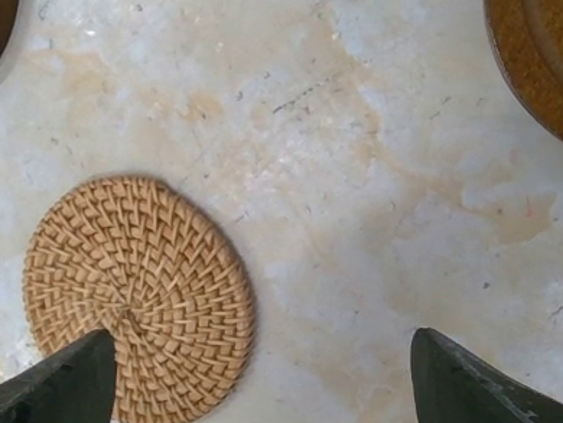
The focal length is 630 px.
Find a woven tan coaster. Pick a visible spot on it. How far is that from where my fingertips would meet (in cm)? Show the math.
Where the fingertips would meet: pixel (262, 343), depth ≈ 14.9 cm
Woven tan coaster: pixel (132, 263), depth ≈ 23.5 cm
Ahead = object depth - fingertip depth = 23.5 - 14.9 = 8.6 cm
Right of the fingertips ≈ -5.1 cm
Down from the fingertips ≈ -1.8 cm
Total distance = sqrt(ahead^2 + right^2 + down^2) = sqrt(8.6^2 + (-5.1)^2 + (-1.8)^2) = 10.2 cm
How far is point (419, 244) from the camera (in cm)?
20.6
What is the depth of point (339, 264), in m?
0.216
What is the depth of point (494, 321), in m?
0.204
